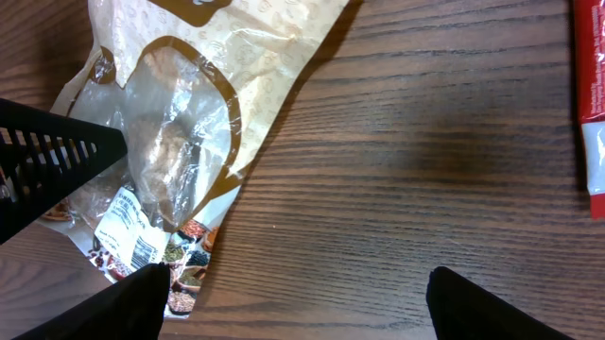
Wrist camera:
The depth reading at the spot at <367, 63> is 136mm.
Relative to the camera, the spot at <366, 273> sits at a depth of 153mm.
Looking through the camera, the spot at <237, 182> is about 165mm away.
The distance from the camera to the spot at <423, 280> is 143mm.
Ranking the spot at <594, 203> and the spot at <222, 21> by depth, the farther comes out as the spot at <222, 21>.
